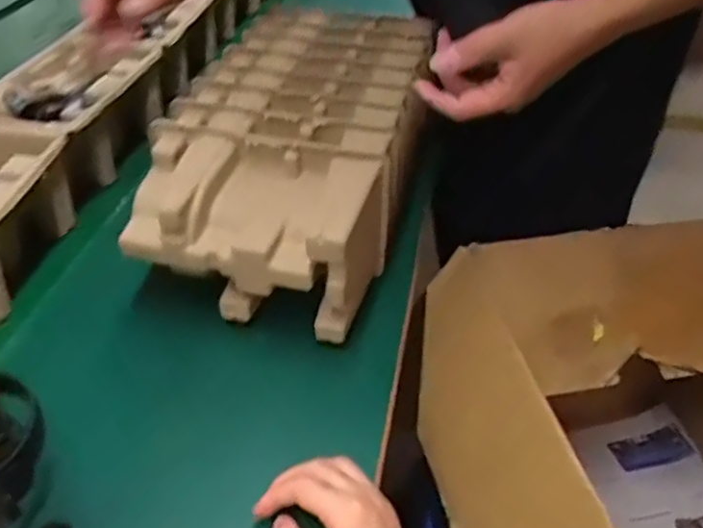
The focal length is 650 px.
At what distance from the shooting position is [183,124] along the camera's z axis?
601mm

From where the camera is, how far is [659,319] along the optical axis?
851 millimetres

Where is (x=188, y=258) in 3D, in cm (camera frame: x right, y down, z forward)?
(-13.5, -0.5, 54.0)

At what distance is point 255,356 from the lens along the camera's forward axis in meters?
0.593

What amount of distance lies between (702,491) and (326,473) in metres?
0.711

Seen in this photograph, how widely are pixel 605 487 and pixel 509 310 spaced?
276 millimetres

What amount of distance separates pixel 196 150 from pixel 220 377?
20.7cm

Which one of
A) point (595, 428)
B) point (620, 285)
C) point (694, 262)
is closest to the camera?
point (694, 262)

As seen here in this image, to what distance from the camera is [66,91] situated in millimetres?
747

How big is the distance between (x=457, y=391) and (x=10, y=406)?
408 millimetres

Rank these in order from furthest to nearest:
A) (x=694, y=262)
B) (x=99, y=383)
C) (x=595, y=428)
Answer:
(x=595, y=428)
(x=694, y=262)
(x=99, y=383)

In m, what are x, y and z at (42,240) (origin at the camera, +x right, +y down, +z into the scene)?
(-0.319, -0.024, 0.666)

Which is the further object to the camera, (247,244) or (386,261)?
(386,261)

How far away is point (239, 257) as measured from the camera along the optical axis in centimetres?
52.8

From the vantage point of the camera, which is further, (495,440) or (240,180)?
(495,440)

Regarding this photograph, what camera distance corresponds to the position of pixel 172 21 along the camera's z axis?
0.864 m

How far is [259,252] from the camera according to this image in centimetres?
52.4

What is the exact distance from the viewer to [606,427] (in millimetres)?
1018

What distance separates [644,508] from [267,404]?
60.9 centimetres

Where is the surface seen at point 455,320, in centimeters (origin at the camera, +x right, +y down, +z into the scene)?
(10.4, 5.7, 65.3)

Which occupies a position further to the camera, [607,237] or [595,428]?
[595,428]

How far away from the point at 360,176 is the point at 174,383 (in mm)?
261

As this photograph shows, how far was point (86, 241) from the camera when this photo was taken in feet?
2.140
